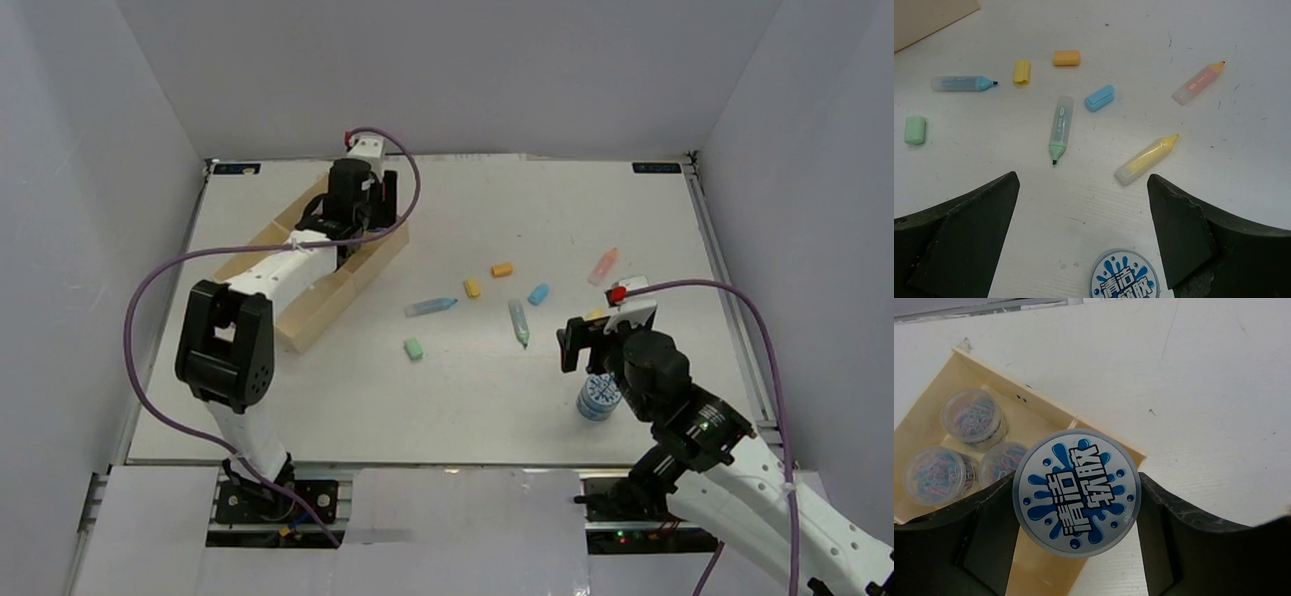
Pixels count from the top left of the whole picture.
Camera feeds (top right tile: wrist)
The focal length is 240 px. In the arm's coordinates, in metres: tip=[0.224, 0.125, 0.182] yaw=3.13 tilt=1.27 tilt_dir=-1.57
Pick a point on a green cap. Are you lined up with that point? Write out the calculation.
Green cap: at (914, 131)
Going straight down, the gripper lands at: (1094, 216)
Gap right in the image: about -0.252 m
Gap up in the image: about 0.113 m
Image right, in the arm's axes = (cos(yaw), sin(yaw)) = (cos(3.13), sin(3.13)) = (-1.000, 0.012)
Image up, in the arm's axes = (-sin(yaw), cos(yaw)) = (-0.012, -1.000)
Move = gap right * image right + gap up * image up = -0.252 * (-1.000, 0.012) + 0.113 * (-0.012, -1.000) = (0.251, -0.116) m
Target = tip + move = (0.224, 0.125) + (0.251, -0.116) = (0.475, 0.009) m
Length of the move = sqrt(0.251^2 + (-0.116)^2) = 0.277 m
Lined up (within 0.02 m)? 0.277 >= 0.02, so no
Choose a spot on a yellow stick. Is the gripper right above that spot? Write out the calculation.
Yellow stick: at (1145, 160)
Going straight down, the gripper lands at: (1094, 216)
Gap right in the image: about 0.067 m
Gap up in the image: about 0.070 m
Image right, in the arm's axes = (cos(yaw), sin(yaw)) = (cos(3.13), sin(3.13)) = (-1.000, 0.012)
Image up, in the arm's axes = (-sin(yaw), cos(yaw)) = (-0.012, -1.000)
Move = gap right * image right + gap up * image up = 0.067 * (-1.000, 0.012) + 0.070 * (-0.012, -1.000) = (-0.068, -0.069) m
Target = tip + move = (0.224, 0.125) + (-0.068, -0.069) = (0.156, 0.056) m
Length of the move = sqrt((-0.068)^2 + (-0.069)^2) = 0.097 m
Lined up (within 0.02 m)? 0.097 >= 0.02, so no
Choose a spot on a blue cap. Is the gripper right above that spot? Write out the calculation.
Blue cap: at (1100, 98)
Going straight down, the gripper lands at: (1094, 216)
Gap right in the image: about 0.009 m
Gap up in the image: about 0.162 m
Image right, in the arm's axes = (cos(yaw), sin(yaw)) = (cos(3.13), sin(3.13)) = (-1.000, 0.012)
Image up, in the arm's axes = (-sin(yaw), cos(yaw)) = (-0.012, -1.000)
Move = gap right * image right + gap up * image up = 0.009 * (-1.000, 0.012) + 0.162 * (-0.012, -1.000) = (-0.011, -0.162) m
Target = tip + move = (0.224, 0.125) + (-0.011, -0.162) = (0.213, -0.037) m
Length of the move = sqrt((-0.011)^2 + (-0.162)^2) = 0.162 m
Lined up (within 0.02 m)? 0.162 >= 0.02, so no
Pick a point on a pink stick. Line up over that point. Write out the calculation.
Pink stick: at (1196, 82)
Going straight down, the gripper lands at: (1094, 216)
Gap right in the image: about 0.152 m
Gap up in the image: about 0.192 m
Image right, in the arm's axes = (cos(yaw), sin(yaw)) = (cos(3.13), sin(3.13)) = (-1.000, 0.012)
Image up, in the arm's axes = (-sin(yaw), cos(yaw)) = (-0.012, -1.000)
Move = gap right * image right + gap up * image up = 0.152 * (-1.000, 0.012) + 0.192 * (-0.012, -1.000) = (-0.154, -0.190) m
Target = tip + move = (0.224, 0.125) + (-0.154, -0.190) = (0.070, -0.065) m
Length of the move = sqrt((-0.154)^2 + (-0.190)^2) = 0.245 m
Lined up before the move (within 0.02 m)? 0.245 >= 0.02, so no
